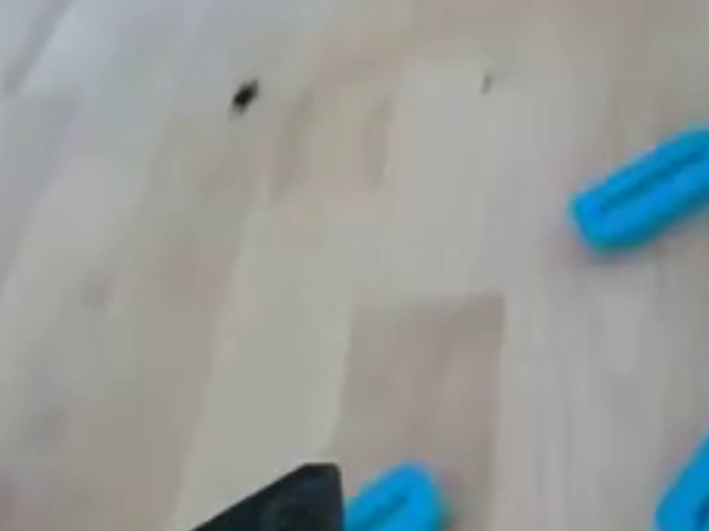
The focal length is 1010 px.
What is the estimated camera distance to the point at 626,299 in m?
0.278

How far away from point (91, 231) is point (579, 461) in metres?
0.207

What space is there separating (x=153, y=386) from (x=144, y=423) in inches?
0.53

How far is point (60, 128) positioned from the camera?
1.399ft

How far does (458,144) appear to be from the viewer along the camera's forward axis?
34.0cm

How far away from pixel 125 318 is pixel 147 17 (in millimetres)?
163

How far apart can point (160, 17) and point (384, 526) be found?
0.275 m

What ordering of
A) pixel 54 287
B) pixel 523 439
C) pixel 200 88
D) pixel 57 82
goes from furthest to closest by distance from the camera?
1. pixel 57 82
2. pixel 200 88
3. pixel 54 287
4. pixel 523 439

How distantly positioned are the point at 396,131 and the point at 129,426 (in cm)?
13.1

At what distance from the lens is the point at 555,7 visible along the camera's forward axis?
1.195ft

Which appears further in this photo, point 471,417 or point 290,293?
point 290,293

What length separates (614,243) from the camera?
28.3 centimetres

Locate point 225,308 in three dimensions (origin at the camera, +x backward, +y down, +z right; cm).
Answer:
(-33.3, 1.4, -4.0)

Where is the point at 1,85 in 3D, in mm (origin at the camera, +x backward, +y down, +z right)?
(-463, -76, -147)

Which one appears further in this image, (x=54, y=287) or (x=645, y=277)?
(x=54, y=287)

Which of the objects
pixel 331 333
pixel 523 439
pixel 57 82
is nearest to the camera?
pixel 523 439

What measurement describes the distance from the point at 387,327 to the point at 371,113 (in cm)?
9.4

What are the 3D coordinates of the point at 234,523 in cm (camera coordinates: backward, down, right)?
(-9.2, 2.3, -1.0)

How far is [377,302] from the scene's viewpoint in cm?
31.1

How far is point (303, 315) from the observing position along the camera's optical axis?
319 mm

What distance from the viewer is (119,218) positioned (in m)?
0.379

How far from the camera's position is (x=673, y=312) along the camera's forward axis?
26.9 cm

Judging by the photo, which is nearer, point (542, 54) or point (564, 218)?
point (564, 218)
